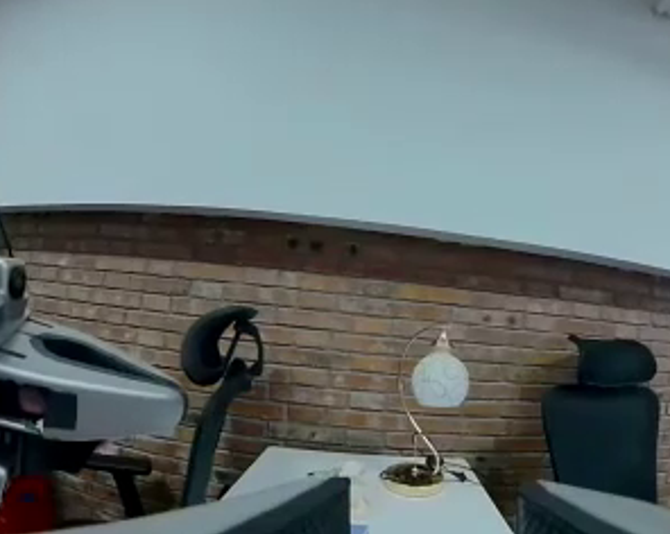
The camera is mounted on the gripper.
Could you estimate how far point [340, 123] is from the camera?
[1] 414.2 centimeters
[2] 837.8 centimeters
[3] 101.2 centimeters
[4] 204.8 centimeters
3

how far apart point [170, 261] and point [585, 274]
[1] 98.3 centimeters
[2] 138.7 centimeters
2

In this image, which is closer: point [535, 514] or point [270, 55]?
[1] point [535, 514]
[2] point [270, 55]
1

